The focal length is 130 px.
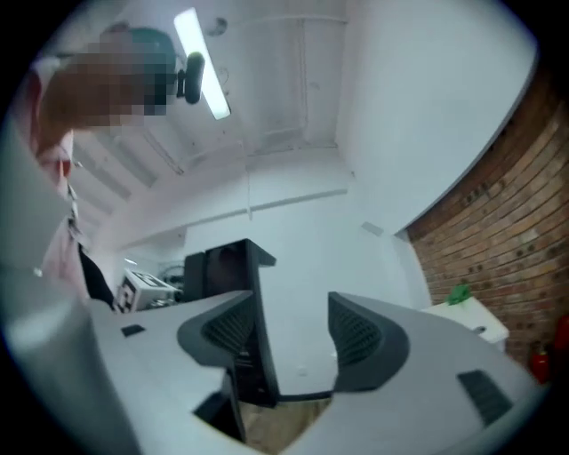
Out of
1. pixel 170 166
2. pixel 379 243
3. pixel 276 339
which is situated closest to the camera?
pixel 276 339

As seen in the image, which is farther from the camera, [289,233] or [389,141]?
[289,233]

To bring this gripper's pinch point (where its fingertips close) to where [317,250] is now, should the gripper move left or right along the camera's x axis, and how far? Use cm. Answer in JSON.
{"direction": "right", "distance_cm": 31.4}

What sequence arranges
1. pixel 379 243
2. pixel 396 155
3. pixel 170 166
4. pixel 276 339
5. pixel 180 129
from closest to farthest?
pixel 396 155 → pixel 276 339 → pixel 379 243 → pixel 180 129 → pixel 170 166

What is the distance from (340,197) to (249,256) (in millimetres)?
1626

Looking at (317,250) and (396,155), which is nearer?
(396,155)

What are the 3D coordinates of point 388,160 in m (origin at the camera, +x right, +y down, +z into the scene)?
(0.883, -0.564, 0.944)

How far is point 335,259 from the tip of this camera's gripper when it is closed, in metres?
1.30

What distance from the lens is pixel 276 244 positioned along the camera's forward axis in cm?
143.3

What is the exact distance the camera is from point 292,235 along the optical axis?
1.45 metres

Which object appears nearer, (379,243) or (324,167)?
(379,243)

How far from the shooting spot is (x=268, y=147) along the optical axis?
210.1cm

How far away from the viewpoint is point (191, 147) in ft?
6.40

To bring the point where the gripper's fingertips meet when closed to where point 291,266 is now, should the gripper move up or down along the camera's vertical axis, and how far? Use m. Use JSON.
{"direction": "down", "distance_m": 0.363}

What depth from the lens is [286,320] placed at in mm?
1084

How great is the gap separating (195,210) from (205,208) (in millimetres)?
216

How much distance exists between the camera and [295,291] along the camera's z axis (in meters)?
1.19

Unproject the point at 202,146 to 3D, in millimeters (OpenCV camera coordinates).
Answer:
(-1558, -1434, 1997)

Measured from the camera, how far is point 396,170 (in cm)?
89.6

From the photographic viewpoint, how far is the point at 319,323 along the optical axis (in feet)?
3.37

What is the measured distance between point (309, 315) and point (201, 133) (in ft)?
9.77

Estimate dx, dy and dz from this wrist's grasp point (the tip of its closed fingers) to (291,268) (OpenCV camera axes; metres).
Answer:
(0.040, 0.386, 1.193)

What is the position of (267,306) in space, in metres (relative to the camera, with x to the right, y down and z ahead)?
(-0.199, 0.783, 1.168)

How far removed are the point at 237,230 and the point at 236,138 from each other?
5.292 feet

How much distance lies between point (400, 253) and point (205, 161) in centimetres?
337.4

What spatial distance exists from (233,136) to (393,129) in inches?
87.82

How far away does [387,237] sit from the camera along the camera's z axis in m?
1.17
